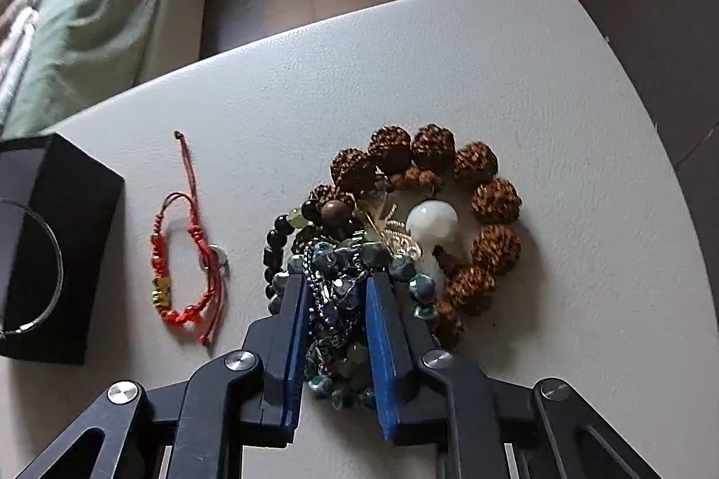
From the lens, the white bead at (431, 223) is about 5.2 inches away.
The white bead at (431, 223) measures 0.7 inches across.
